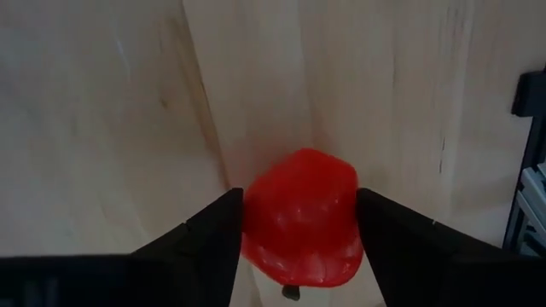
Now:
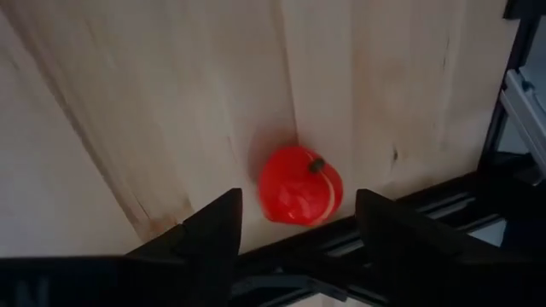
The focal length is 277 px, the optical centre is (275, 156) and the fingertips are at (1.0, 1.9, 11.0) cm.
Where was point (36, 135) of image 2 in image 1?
out of view
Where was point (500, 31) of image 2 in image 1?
[509, 126]
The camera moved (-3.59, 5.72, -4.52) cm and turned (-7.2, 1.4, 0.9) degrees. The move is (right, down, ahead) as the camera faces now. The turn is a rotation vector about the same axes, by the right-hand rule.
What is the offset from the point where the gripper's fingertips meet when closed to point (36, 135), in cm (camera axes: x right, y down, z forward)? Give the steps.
Match in image 1: out of view, so can't triangulate
Estimated depth ≈ 15.7 cm
Right of the camera ≈ -13.7 cm
Down from the camera ≈ -1.2 cm
Offset = (right, down, depth) - fingertips = (-13.7, -1.2, 15.7) - (1.0, 1.9, 11.0) = (-14.7, -3.1, 4.7) cm
Would the fingertips close on that exact spot? no
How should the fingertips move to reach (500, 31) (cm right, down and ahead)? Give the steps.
Match in image 1: (509, 126)
Lens distortion: small
With the camera's turn undone = (509, 126) rotated by (7.2, -1.4, -0.9) degrees = (502, 87)
Disparity in y = 87 - 31 = 56 px
Pixels from centre = 87 - 156 = -69 px
Depth = (focal length × move down - pixels from centre × move ahead) / disparity = (277 × 5.72 - (-69) × (-4.52)) / 56 = (1584.44 - 311.88) / 56 = 1272.56 / 56 = 22.7 cm
Right of the camera ≈ 18.7 cm
Down from the camera ≈ -10.4 cm
Offset = (right, down, depth) - fingertips = (18.7, -10.4, 22.7) - (1.0, 1.9, 11.0) = (17.7, -12.3, 11.7) cm
Would the fingertips close on that exact spot? no
